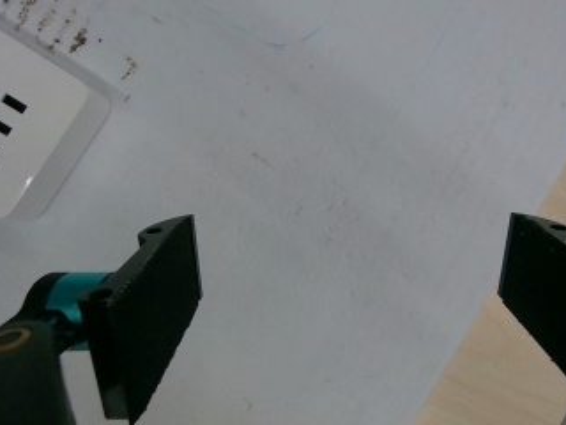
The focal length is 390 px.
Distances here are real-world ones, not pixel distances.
Query: Tell me the distance between the point at 248,144 and the point at 312,220.
Result: 6.3 cm
Query: What depth would a depth sensor at the camera report for the point at 227,38?
Result: 24.4 cm
Query: What's the distance from my viewpoint to the point at 312,220?
Result: 24.7 cm
Query: From the point at 351,326, how far is the point at 363,264?
Result: 4.1 cm
Query: What's the z-distance of the point at 351,326 from the camera?
Result: 24.8 cm
Query: Distance from the point at 13,115 to the point at 229,262?
Result: 14.0 cm
Query: Quick one: depth of the point at 229,262?
Result: 24.5 cm
